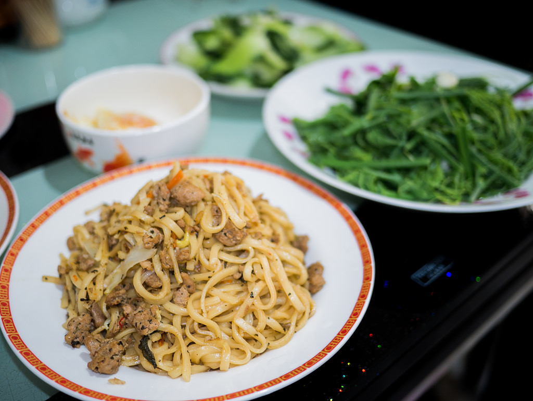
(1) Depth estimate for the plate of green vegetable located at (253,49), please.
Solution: 62.7cm
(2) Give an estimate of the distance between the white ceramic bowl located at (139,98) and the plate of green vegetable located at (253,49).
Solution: 13.6cm
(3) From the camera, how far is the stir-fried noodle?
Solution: 39.6cm
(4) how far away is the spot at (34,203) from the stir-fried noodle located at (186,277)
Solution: 15.5cm
